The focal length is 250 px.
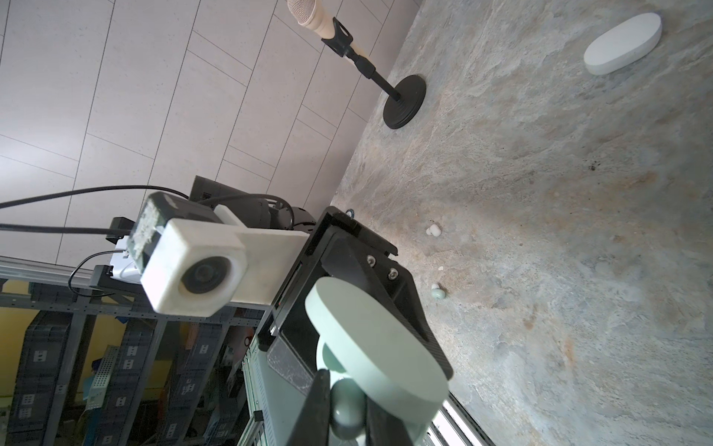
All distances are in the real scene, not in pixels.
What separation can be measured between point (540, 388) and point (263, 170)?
71.4 cm

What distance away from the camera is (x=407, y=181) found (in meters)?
0.528

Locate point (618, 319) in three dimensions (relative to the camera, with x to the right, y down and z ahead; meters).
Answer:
(0.275, 0.077, 0.251)

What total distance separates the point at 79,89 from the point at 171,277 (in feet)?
2.257

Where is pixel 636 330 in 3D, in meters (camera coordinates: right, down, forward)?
(0.281, 0.084, 0.240)

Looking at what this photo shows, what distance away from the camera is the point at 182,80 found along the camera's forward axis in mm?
566

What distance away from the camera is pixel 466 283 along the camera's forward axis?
1.248ft

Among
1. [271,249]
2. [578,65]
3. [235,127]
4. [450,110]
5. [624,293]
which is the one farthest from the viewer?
[235,127]

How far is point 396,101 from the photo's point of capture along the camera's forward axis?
596mm

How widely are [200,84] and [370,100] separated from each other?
45.5 cm

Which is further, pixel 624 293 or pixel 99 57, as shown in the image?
pixel 99 57

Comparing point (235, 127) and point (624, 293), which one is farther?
point (235, 127)

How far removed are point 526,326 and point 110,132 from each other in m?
0.841

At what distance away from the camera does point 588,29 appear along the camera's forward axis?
334mm

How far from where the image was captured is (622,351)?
24.3cm

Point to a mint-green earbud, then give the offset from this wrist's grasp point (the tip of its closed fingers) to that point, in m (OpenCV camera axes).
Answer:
(346,410), offset (0.000, -0.001, -0.019)

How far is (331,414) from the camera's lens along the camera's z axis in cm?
7.7

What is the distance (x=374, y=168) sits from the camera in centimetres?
63.0
